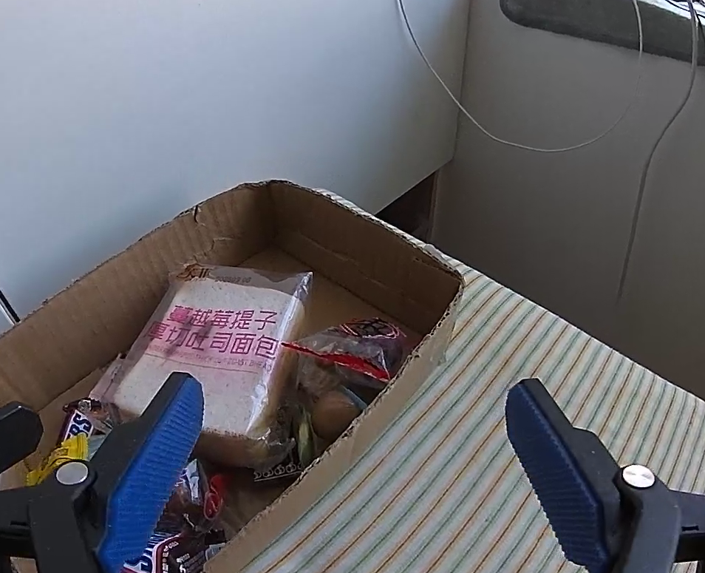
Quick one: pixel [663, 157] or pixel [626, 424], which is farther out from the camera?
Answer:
pixel [663, 157]
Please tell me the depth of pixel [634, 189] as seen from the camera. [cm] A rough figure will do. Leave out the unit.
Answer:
50
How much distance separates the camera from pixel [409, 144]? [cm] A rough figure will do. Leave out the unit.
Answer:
57
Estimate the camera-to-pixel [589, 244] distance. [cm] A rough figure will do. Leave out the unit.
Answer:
58
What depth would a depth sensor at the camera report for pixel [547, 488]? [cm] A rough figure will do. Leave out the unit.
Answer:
9
